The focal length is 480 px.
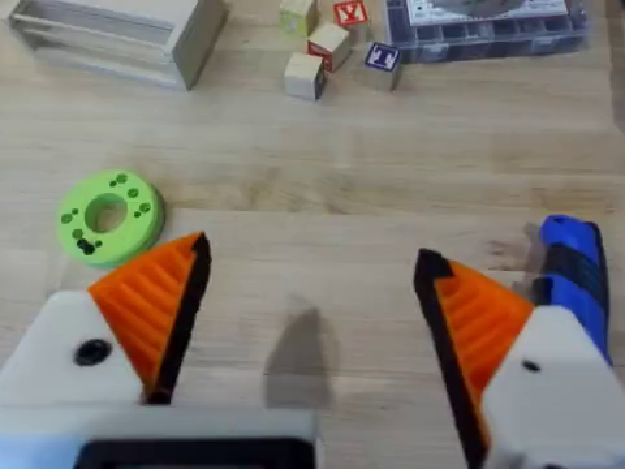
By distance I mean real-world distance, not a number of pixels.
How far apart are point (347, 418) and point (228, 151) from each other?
256 mm

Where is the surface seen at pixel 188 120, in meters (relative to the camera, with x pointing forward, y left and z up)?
(0.462, 0.122, 0.112)

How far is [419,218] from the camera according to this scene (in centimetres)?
41.5

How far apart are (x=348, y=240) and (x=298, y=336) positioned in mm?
92

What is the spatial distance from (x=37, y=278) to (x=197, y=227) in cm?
14.4

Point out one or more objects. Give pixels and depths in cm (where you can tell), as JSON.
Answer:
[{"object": "green ring", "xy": [108, 215]}, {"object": "blue screwdriver", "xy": [573, 266], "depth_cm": 35.8}]

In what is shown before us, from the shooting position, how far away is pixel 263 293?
39.8cm

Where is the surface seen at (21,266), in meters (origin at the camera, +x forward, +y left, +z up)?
(0.416, 0.256, -0.028)

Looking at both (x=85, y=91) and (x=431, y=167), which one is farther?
(x=85, y=91)

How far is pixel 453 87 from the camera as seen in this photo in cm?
46.1

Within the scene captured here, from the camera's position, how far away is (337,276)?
1.312 feet

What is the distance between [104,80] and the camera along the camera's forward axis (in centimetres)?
48.5

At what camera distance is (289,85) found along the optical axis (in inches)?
17.79

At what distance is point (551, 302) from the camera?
35.7 cm

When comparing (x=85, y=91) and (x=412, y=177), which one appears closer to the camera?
(x=412, y=177)

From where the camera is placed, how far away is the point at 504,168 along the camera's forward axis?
0.43m

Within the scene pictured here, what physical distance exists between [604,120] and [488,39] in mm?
130

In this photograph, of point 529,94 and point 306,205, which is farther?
point 529,94
